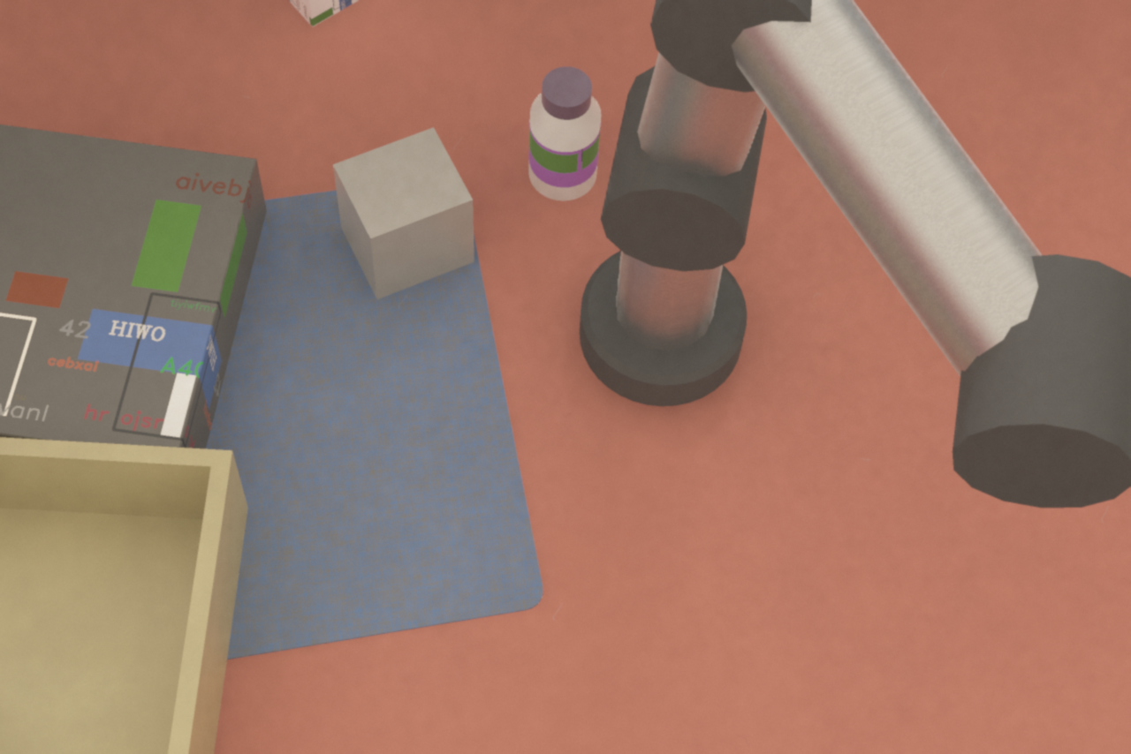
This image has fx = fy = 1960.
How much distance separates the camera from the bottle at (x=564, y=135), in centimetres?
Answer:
About 118.0 cm.
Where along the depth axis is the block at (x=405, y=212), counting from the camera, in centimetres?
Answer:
About 114.6 cm.
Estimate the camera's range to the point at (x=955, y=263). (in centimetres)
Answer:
About 82.2 cm.
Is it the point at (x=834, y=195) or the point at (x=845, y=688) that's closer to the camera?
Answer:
The point at (x=834, y=195).
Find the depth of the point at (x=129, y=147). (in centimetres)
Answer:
About 117.5 cm.
